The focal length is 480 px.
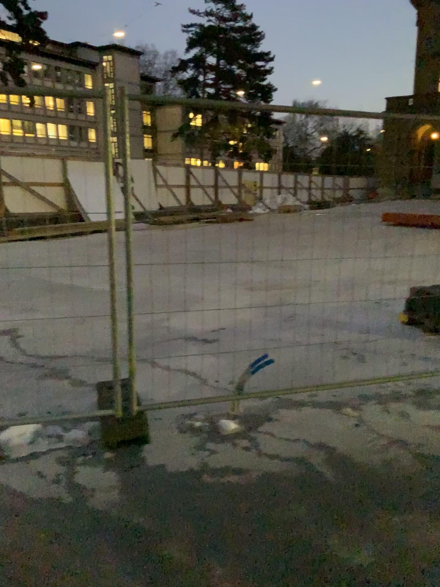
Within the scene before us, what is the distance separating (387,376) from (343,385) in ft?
1.43

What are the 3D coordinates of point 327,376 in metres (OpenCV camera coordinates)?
(0.87, 0.71, 3.89)

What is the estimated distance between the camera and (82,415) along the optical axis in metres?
3.05

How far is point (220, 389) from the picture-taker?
361 centimetres

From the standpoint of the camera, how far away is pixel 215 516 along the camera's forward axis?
7.45 feet

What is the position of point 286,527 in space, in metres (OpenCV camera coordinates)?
(0.31, 1.09, 2.21)

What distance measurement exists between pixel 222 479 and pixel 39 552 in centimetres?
93

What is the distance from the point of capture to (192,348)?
439 cm

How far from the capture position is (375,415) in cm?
328

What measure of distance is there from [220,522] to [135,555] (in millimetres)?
412

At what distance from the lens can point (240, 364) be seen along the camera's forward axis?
4.08 meters

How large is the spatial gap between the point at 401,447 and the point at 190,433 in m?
1.27

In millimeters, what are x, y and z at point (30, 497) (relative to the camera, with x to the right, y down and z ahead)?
(-918, 1021, 2352)

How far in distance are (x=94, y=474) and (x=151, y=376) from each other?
1.28 metres

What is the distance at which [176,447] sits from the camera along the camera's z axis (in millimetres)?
2824

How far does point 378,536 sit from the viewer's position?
2.16 metres

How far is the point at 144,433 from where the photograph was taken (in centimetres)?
294
